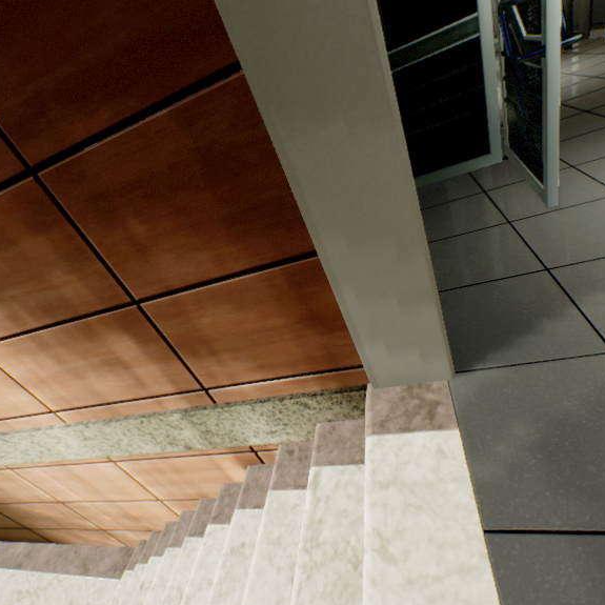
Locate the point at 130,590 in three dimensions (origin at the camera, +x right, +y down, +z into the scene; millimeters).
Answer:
(-1225, 2060, 2480)

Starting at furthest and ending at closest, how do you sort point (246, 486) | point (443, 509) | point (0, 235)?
point (246, 486) > point (0, 235) > point (443, 509)

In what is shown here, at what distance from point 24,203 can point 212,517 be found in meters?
1.76

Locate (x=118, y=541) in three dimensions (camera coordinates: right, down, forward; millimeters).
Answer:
(-1660, 2153, 3120)

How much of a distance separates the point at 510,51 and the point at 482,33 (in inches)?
27.4

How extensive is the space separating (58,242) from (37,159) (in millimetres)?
279

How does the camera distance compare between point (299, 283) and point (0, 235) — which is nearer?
point (299, 283)

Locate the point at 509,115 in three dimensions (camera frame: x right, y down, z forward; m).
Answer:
(1.42, -1.28, 2.25)

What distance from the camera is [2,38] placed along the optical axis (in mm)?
799

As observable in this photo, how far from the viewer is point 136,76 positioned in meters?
0.80

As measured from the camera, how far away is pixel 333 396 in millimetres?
1356

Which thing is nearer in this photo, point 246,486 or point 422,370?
point 422,370

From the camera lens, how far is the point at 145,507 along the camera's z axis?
98.7 inches

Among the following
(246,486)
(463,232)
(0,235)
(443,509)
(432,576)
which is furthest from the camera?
(463,232)

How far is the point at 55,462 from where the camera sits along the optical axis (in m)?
2.27

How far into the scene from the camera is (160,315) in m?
1.28

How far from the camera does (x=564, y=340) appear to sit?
1147 mm

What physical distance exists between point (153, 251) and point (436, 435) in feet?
3.54

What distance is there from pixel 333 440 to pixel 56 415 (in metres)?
1.55

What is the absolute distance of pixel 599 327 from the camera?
113 cm

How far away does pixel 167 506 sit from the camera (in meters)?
2.43

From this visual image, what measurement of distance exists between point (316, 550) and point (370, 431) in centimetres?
41

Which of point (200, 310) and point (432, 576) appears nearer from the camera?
point (432, 576)
